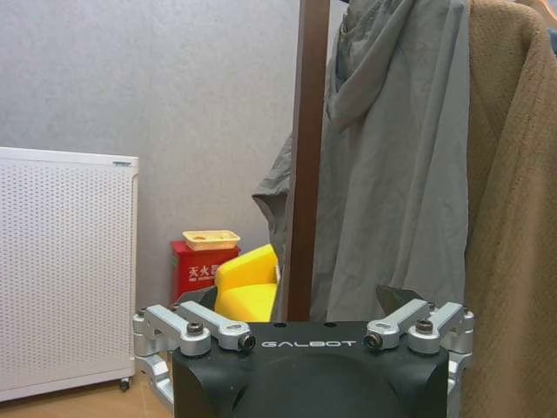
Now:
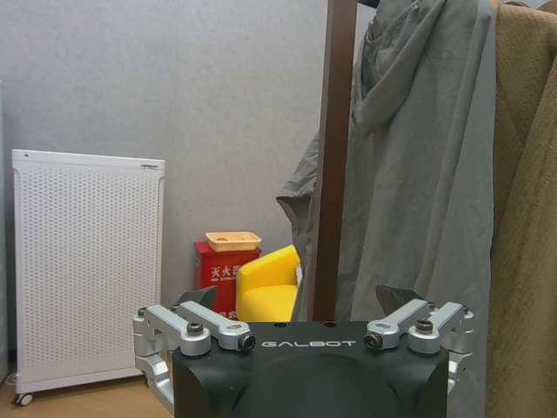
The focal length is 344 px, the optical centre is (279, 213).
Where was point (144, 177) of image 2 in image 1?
[117, 174]
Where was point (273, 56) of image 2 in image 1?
[251, 51]
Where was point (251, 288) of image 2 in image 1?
[229, 288]
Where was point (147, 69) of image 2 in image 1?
[119, 62]
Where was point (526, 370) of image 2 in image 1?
[501, 373]
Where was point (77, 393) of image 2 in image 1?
[46, 401]
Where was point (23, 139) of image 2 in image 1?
out of view
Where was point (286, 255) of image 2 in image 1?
[264, 254]
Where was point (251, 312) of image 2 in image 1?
[230, 312]
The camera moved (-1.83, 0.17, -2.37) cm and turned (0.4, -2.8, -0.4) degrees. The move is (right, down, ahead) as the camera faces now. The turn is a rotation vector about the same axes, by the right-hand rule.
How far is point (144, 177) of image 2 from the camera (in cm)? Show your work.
Same point in image 1: (117, 174)
Lens distortion: small
With the camera's turn undone = (117, 174) rotated by (-0.4, 2.8, 0.4) degrees = (137, 176)
Disparity in x = 137 - 144 = -7 px, too small to triangulate
Estimated depth ≈ 136.3 cm
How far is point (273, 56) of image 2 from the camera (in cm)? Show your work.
Same point in image 1: (251, 51)
Lens distortion: small
With the camera's turn undone = (251, 51) rotated by (-0.4, 2.8, 0.4) degrees = (269, 54)
Disparity in x = 269 - 273 = -4 px, too small to triangulate
Estimated depth ≈ 170.7 cm
